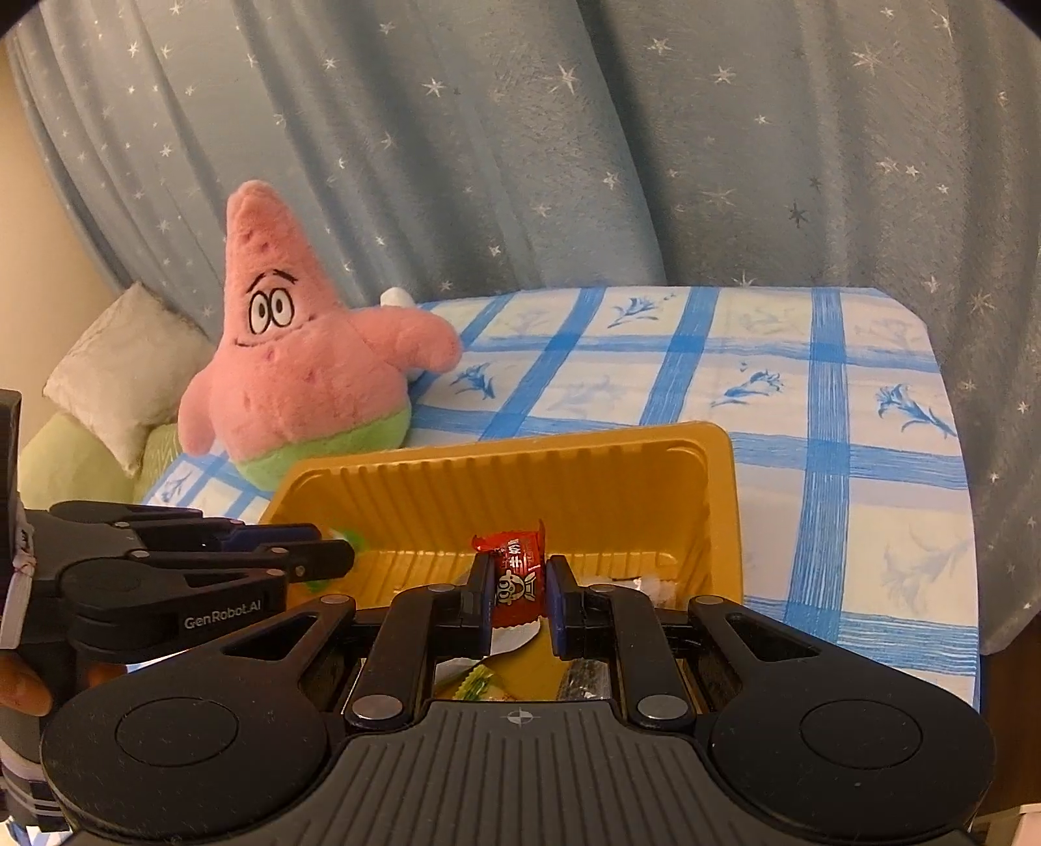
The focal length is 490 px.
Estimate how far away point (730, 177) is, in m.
0.409
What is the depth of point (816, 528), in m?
0.223
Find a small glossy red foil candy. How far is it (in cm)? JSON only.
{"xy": [518, 553], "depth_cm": 14.0}
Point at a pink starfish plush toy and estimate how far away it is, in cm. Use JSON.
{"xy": [305, 377], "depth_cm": 30.7}
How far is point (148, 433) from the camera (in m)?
0.940
